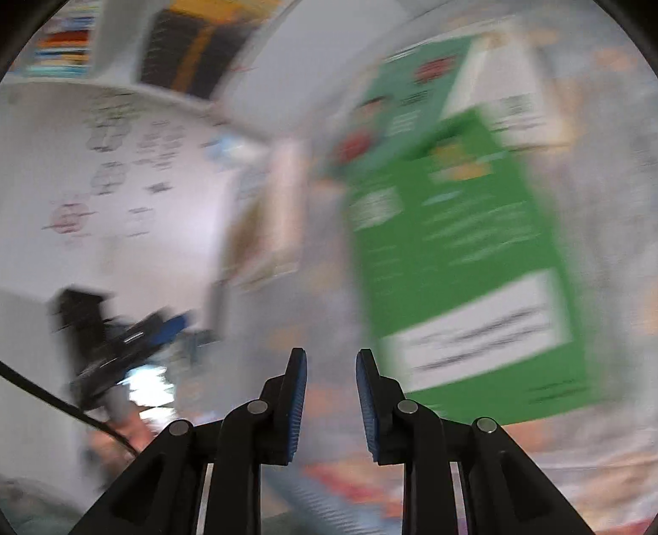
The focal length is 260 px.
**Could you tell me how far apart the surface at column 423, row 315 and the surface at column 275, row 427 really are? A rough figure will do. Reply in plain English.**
It's about 0.13 m.

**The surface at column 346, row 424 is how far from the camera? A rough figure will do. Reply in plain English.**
Maybe 0.19 m.

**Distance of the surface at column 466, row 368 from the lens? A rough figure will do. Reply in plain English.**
Somewhere near 0.13 m.

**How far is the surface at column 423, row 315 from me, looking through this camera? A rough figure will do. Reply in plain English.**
It's roughly 0.16 m from the lens.

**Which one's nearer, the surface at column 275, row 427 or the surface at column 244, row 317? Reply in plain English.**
The surface at column 275, row 427, it seems.

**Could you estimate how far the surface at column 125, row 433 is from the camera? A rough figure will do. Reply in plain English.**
Estimated at 0.16 m.

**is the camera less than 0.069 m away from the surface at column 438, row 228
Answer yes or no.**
No.

